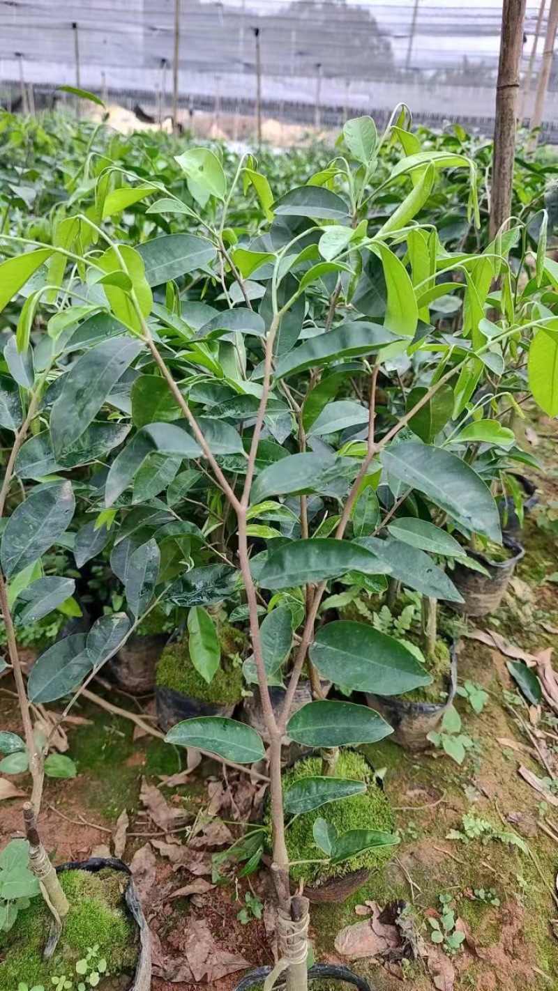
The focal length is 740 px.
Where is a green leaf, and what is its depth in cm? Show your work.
Pixel: (316, 562)
Edges: (261, 569), (388, 565)
Size in the image = √((388 - 261)² + (569 - 565)²) = 127 px
Real size ≈ 9.3 cm
Depth = focal length × real size / size in the image = 740 × 9.3 / 127 = 54.2 cm
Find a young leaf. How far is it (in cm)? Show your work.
Pixel: (365, 659)
Edges: (313, 642), (430, 682)
Size in the image = √((430 - 313)² + (682 - 642)²) = 124 px
Real size ≈ 9.6 cm
Depth = focal length × real size / size in the image = 740 × 9.6 / 124 = 57.3 cm
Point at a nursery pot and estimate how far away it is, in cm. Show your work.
Pixel: (331, 884)
Edges: (329, 904), (343, 747)
Size in the image = √((343 - 329)² + (904 - 747)²) = 158 px
Real size ≈ 19.2 cm
Depth = focal length × real size / size in the image = 740 × 19.2 / 158 = 89.9 cm
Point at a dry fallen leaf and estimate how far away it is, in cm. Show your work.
Pixel: (367, 937)
Edges: (335, 948), (397, 929)
Size in the image = √((397 - 335)² + (948 - 929)²) = 65 px
Real size ≈ 8.1 cm
Depth = focal length × real size / size in the image = 740 × 8.1 / 65 = 92.2 cm
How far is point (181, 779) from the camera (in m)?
1.125
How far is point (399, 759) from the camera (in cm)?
115.7
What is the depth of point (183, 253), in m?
0.605
